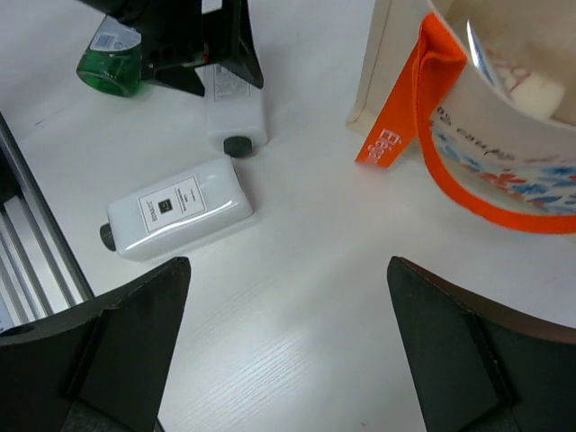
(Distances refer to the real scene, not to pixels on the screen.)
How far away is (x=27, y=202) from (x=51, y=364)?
530mm

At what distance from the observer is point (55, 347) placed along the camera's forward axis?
0.066 meters

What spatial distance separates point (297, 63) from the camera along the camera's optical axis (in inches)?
19.82

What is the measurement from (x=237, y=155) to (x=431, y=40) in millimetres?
282

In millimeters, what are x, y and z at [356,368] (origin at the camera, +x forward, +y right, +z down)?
(393, 73, 166)

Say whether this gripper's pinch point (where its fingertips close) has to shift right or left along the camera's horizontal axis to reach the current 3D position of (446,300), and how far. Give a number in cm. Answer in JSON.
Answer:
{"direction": "right", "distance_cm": 4.4}

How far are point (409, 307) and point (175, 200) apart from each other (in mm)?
345

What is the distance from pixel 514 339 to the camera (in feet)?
0.220

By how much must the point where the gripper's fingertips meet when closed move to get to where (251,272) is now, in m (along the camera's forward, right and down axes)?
(0.281, -0.047, 0.045)

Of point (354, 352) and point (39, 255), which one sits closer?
point (354, 352)

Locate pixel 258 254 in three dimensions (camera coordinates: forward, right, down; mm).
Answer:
(436, -41, 42)

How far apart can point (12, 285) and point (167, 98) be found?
32.3 centimetres

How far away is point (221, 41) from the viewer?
33.0cm

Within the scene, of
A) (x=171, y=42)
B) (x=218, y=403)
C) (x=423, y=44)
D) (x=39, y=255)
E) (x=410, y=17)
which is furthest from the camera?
(x=39, y=255)

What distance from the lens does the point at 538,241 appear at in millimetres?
412

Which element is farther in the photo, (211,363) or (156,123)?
(156,123)

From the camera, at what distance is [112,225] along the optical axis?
0.414 m

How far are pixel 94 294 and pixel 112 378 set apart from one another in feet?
1.346

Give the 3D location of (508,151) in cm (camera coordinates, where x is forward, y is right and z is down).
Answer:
(26.3, 16.3, -5.1)

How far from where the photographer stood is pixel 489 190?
41.7 cm

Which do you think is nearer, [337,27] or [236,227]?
[236,227]

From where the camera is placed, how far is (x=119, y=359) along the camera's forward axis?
0.090 metres

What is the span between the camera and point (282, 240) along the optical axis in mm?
438

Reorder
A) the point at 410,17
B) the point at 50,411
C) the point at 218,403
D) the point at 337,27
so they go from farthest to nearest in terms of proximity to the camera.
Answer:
the point at 337,27
the point at 218,403
the point at 410,17
the point at 50,411

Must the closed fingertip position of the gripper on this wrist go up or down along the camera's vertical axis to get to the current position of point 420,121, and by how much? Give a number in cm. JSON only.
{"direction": "up", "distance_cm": 9.1}

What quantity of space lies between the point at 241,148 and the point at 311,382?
0.946ft

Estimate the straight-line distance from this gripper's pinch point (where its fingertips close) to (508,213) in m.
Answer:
0.261
